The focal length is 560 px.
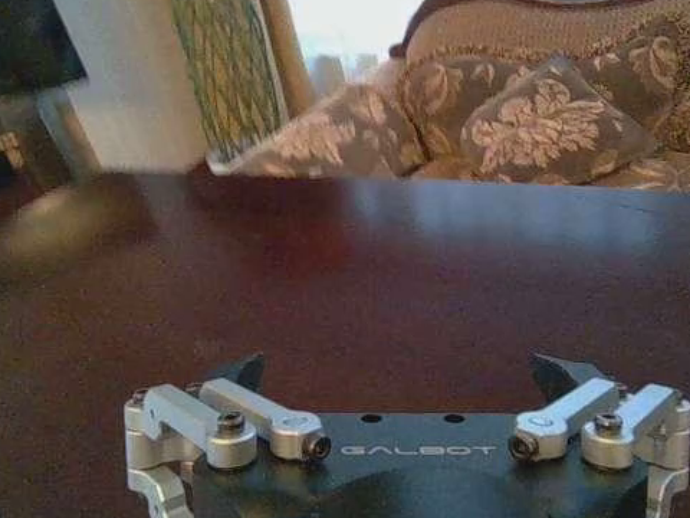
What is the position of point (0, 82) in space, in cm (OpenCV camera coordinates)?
(-121.0, -62.2, 199.5)

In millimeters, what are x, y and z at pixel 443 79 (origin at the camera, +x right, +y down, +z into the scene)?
(257, -470, 1443)

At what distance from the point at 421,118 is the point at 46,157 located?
1.603m

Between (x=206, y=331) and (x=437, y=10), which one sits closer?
(x=206, y=331)

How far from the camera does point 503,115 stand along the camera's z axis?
126.9 centimetres

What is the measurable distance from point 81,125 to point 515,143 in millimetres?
1919

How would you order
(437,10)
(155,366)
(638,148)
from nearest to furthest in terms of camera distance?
(155,366) → (638,148) → (437,10)

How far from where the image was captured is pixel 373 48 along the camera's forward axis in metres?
2.447

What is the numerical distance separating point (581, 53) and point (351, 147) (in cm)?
60.7

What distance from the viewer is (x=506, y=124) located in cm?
125.4

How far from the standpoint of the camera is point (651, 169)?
1130 mm

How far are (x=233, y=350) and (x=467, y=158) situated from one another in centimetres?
104.9

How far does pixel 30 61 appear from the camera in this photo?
2.007m

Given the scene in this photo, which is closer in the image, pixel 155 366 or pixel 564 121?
pixel 155 366

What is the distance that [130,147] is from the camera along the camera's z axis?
257.2 cm

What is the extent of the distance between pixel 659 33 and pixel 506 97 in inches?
14.27

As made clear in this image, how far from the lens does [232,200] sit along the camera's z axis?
56.5 centimetres

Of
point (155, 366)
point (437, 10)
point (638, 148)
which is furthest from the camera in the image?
point (437, 10)

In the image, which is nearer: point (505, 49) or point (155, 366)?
point (155, 366)

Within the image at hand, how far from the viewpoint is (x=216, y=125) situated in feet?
6.656

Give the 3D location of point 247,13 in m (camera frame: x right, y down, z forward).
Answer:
(-0.328, -0.831, 1.879)

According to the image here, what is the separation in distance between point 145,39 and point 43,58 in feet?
2.058

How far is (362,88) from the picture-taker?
154.5 cm
